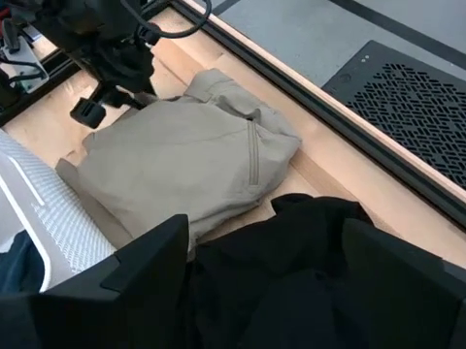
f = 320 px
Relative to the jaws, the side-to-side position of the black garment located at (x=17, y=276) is 0.258 meters to the left.
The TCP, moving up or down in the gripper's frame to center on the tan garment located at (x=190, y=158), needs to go 0.065 meters down.
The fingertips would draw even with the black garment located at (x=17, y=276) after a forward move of 0.192 meters.
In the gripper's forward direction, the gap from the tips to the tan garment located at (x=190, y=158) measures 0.290 meters.
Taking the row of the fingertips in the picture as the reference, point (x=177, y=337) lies below it.
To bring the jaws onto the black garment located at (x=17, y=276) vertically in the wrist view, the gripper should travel 0.173 meters down.
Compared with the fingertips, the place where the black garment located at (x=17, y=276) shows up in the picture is lower.
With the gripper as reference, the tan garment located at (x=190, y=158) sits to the left.
